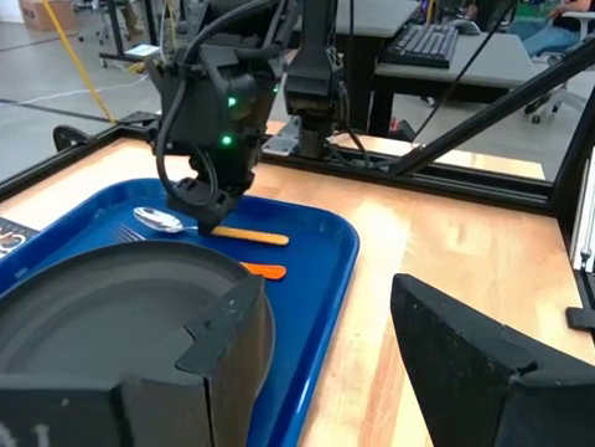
- Turning the picture a quarter turn clockwise, is the spoon at (154, 217) then below or above the orange handle at (272, 272)?
- above
- If the spoon at (154, 217) slid straight away from the gripper, which way would it move across this image, right or left?
- left
